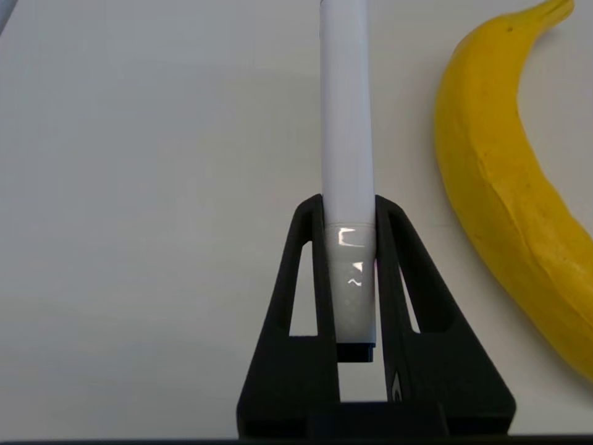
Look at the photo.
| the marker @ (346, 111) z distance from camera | 12.0 cm. |
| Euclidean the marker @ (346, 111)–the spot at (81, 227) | 15.9 cm. |
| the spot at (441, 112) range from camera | 18.1 cm. |
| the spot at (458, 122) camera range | 17.1 cm. |
